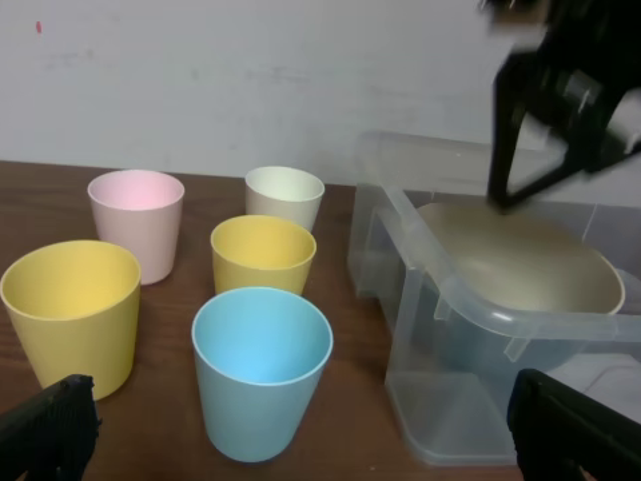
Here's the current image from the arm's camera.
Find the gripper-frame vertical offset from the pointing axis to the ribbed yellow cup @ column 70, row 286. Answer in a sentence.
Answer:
The TCP, moving up or down in the tool frame to center on the ribbed yellow cup @ column 70, row 286, needs to go 3.3 inches down.
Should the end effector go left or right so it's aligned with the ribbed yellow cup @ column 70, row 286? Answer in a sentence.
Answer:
Relative to my fingers, the ribbed yellow cup @ column 70, row 286 is on my left.
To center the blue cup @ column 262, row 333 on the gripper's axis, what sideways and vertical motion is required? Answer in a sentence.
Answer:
To center the blue cup @ column 262, row 333 on the tool axis, the gripper moves 0.8 inches left and 4.0 inches down.
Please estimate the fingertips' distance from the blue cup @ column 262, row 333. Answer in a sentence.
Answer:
The straight-line distance between the gripper tips and the blue cup @ column 262, row 333 is 7.2 inches.
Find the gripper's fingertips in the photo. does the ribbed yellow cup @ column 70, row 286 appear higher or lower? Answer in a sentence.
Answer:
The ribbed yellow cup @ column 70, row 286 is higher in the photo.
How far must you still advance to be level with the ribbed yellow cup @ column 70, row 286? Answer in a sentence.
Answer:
Counting only the direction the gripper points, the ribbed yellow cup @ column 70, row 286 is ahead of the jaw tips by 7.0 inches.
